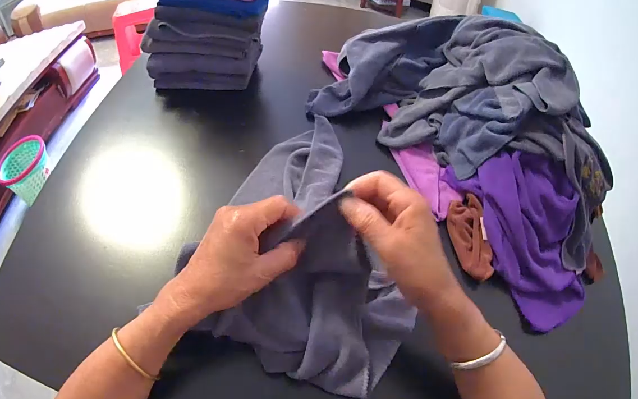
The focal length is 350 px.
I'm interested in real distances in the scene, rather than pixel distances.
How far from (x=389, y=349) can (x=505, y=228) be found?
0.220 meters

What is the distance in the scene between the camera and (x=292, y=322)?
0.285 metres

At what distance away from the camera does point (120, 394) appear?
8.45 inches

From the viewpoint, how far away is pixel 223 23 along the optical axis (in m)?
0.455

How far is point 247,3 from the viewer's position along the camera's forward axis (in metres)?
0.442

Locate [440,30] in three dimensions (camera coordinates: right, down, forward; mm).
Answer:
(220, -298, 522)

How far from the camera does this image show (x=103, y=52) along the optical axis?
2.076m

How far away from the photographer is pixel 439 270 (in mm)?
248

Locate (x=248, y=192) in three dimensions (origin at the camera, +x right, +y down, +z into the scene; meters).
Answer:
(-0.089, -0.009, 0.433)

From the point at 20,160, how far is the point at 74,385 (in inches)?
57.30

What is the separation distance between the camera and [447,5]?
2.427m

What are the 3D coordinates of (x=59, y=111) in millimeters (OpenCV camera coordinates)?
(-1384, -561, 1467)

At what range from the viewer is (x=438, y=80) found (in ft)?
1.734

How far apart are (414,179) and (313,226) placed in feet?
0.742

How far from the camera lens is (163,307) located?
23.6 centimetres

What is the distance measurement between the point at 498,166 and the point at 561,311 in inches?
8.29
